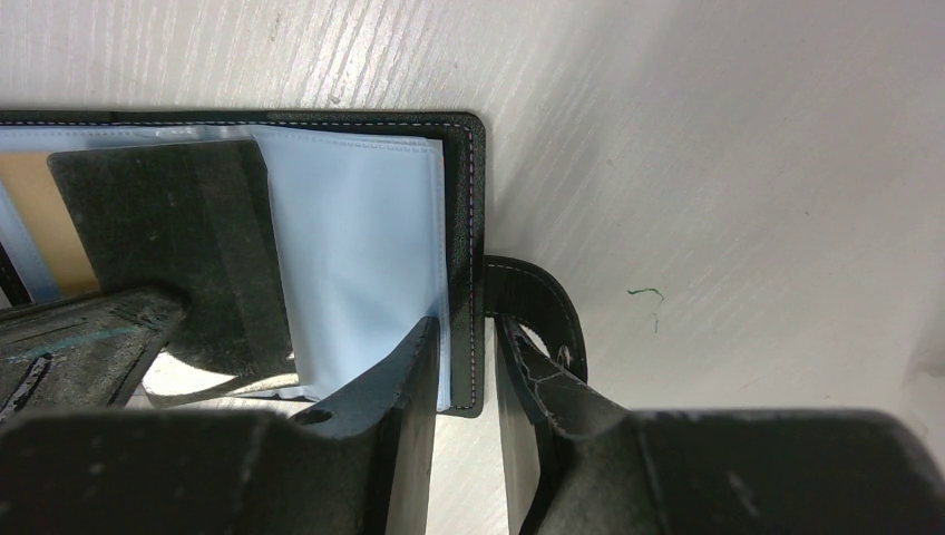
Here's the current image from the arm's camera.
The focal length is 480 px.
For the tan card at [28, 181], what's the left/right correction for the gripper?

Left by 12.5 centimeters.

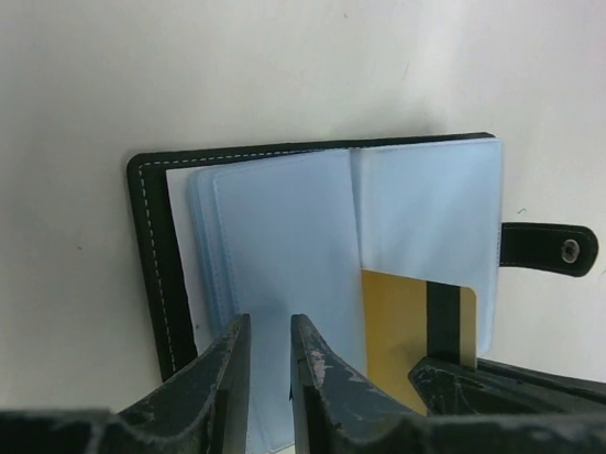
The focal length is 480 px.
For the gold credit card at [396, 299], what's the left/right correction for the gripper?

Right by 4.4 centimeters.

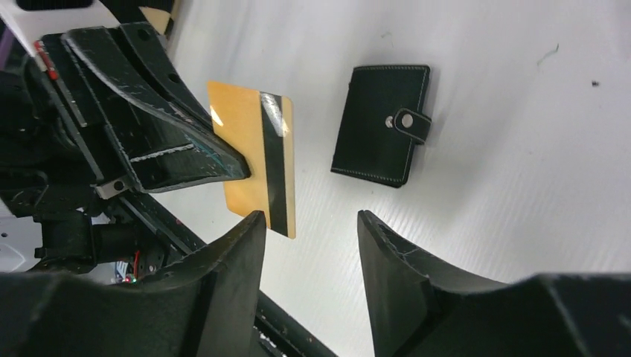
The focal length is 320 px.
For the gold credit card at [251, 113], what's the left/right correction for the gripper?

Left by 3.0 centimeters.

